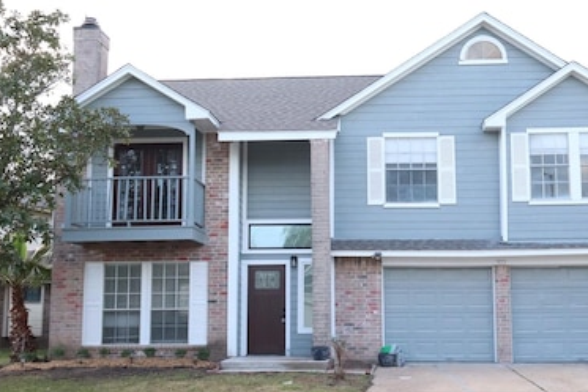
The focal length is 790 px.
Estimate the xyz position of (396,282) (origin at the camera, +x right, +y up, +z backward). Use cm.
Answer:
(216, -183, -1643)

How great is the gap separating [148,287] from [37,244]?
7805 millimetres

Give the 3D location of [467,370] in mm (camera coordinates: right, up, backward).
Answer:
(3288, -3323, -14649)

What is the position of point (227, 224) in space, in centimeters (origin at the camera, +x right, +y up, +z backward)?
(-138, -60, -1666)

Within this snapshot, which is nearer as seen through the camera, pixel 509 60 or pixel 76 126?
pixel 76 126

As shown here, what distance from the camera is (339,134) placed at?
16.9m

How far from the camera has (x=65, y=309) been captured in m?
16.9

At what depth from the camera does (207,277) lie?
652 inches

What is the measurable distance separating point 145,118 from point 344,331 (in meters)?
5.98

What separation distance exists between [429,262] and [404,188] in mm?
1706

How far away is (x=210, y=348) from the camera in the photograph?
16240 millimetres

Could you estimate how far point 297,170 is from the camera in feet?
56.7

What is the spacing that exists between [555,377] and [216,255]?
7213 millimetres

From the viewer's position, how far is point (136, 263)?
16.9 meters

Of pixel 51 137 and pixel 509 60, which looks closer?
pixel 51 137

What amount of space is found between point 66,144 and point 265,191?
5.24 metres

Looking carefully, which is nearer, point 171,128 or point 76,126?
point 76,126

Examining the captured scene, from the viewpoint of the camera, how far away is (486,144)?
54.4 ft

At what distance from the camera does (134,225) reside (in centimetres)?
1677

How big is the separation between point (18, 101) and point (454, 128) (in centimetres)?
868

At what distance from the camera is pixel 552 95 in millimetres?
16234
